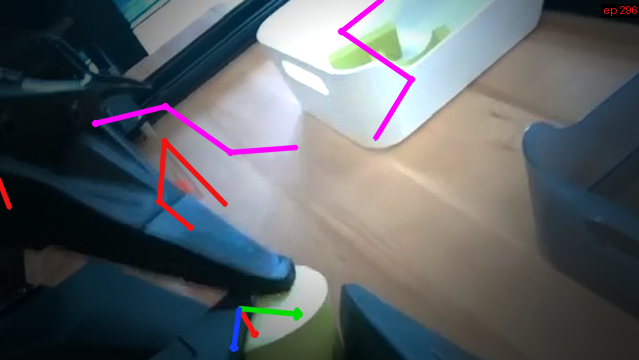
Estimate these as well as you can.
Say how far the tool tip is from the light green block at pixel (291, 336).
2.2 centimetres
